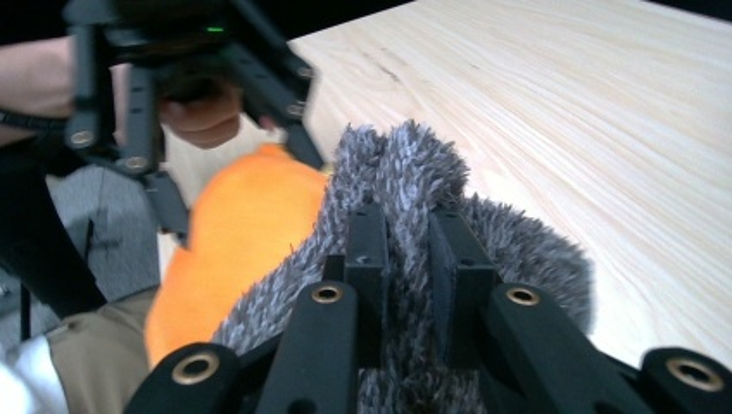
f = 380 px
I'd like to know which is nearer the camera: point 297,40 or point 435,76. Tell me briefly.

Point 435,76 is nearer.

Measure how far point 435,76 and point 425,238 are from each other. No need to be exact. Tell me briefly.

~353 millimetres

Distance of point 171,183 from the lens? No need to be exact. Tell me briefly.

Looks like 155 millimetres.

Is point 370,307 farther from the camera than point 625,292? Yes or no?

No.

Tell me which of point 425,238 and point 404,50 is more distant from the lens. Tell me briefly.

Point 404,50 is more distant.

